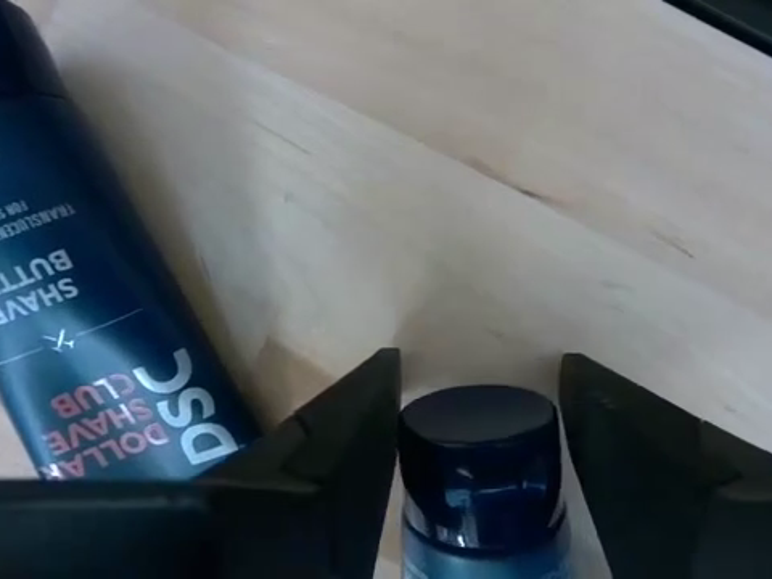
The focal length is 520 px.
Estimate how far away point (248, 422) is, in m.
0.104
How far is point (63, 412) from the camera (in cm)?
9.5
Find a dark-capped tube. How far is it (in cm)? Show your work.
Pixel: (478, 473)
Edge pixels: (404, 486), (560, 480)
Size in the image = √((560 - 404)² + (486 - 480)²) = 156 px
True size ≈ 2.6 cm
Distance from the camera = focal length × true size / size in the image = 520 × 2.6 / 156 = 8.7 cm
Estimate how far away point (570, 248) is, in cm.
10.9
